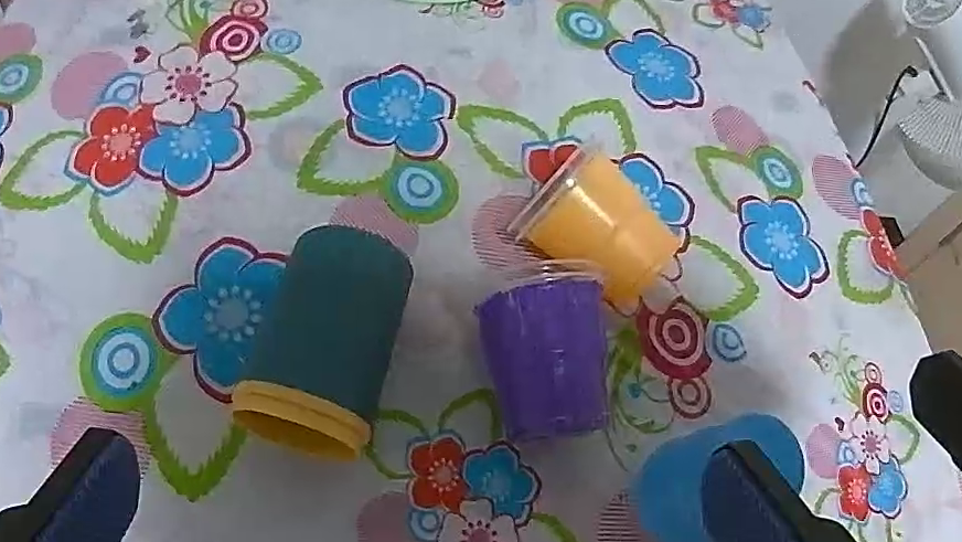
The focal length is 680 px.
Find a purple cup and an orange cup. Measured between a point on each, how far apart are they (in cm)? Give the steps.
Purple cup: pixel (541, 329), depth ≈ 31.8 cm
Orange cup: pixel (589, 214), depth ≈ 35.9 cm
Gap in the image plane ≈ 6.6 cm
Depth gap = 35.9 − 31.8 = 4.1 cm
Straight-line distance = √(gap in the image plane² + depth gap²) = √(6.6² + 4.1²) = 7.8 cm
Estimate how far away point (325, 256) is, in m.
0.336
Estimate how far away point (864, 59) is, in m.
0.866
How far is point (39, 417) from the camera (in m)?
0.320
